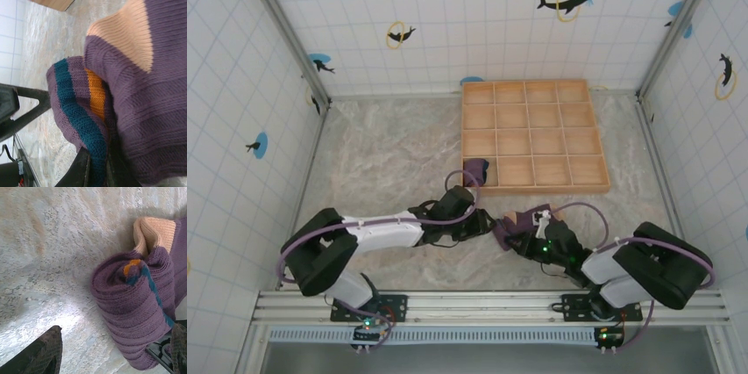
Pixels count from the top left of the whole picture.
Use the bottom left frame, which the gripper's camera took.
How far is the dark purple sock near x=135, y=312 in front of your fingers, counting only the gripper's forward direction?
19 mm
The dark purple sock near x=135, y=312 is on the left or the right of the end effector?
Right
